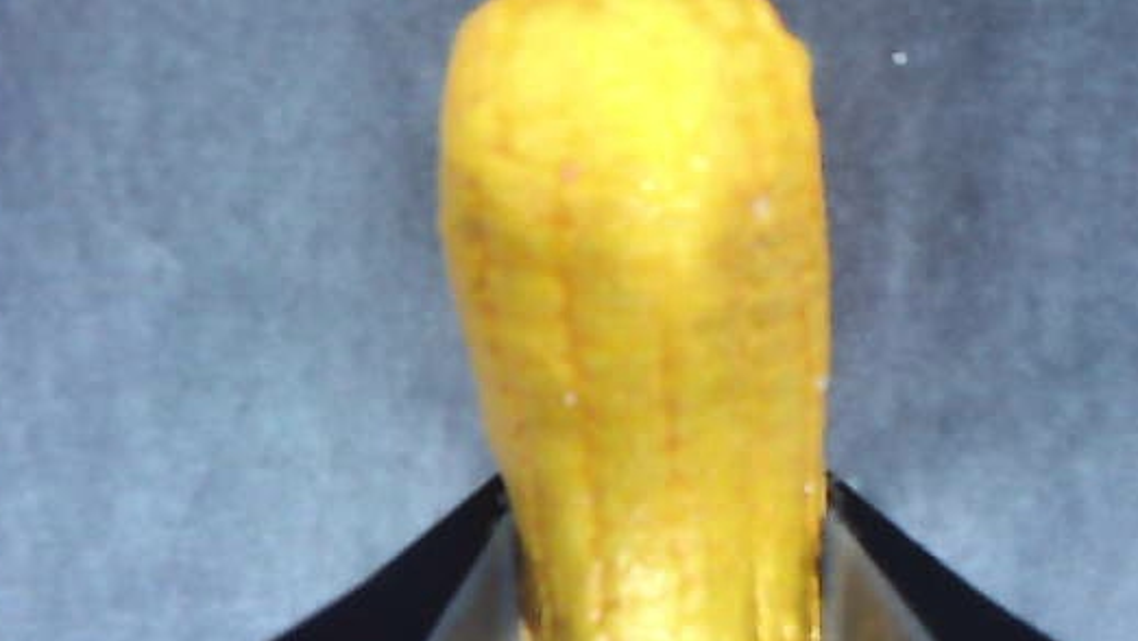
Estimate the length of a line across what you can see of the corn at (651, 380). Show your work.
Real span ≈ 4.2 cm
Edge pixels: (477, 384), (826, 376)
Span in pixels = √((826 − 477)² + (384 − 376)²) = 349 px
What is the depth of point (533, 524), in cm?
11.6
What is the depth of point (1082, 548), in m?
0.142
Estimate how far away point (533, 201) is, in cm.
10.2
